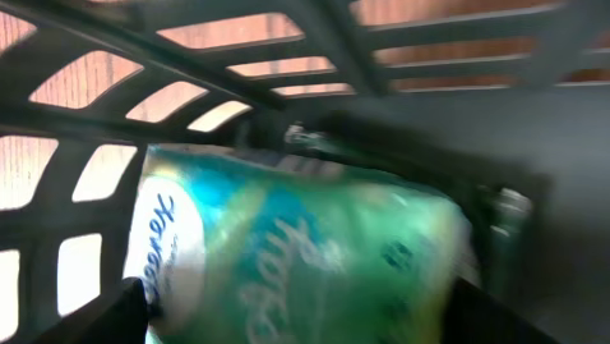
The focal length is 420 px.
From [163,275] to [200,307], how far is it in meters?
0.012

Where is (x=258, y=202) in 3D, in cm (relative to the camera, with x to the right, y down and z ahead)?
(-1.0, 0.6, 8.6)

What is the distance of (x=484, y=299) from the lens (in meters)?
0.082

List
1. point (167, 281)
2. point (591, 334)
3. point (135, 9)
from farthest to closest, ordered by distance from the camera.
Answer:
point (591, 334) > point (167, 281) > point (135, 9)

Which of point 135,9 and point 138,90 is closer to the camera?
point 135,9

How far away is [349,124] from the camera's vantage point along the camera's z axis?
127mm

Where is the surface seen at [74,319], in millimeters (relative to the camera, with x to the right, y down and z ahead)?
(-42, 27, 74)

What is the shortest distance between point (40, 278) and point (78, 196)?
0.85 inches

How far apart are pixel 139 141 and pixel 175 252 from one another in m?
0.035

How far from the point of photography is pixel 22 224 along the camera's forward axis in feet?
0.302

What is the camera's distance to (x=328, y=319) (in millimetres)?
80

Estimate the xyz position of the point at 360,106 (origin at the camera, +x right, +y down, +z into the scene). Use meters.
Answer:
(0.017, -0.020, 0.126)

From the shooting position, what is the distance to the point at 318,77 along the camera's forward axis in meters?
0.104

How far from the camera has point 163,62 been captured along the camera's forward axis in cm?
8.4

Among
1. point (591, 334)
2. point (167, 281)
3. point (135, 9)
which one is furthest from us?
point (591, 334)

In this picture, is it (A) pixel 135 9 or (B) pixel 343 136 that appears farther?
(B) pixel 343 136

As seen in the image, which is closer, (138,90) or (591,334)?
(138,90)

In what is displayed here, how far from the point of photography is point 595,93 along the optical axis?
0.109m

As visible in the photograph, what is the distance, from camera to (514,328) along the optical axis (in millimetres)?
72

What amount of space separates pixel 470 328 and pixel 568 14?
2.18 inches

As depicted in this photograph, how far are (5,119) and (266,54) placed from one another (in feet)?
0.170

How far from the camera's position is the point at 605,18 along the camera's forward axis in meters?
0.065

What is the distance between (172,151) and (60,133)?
0.024 metres
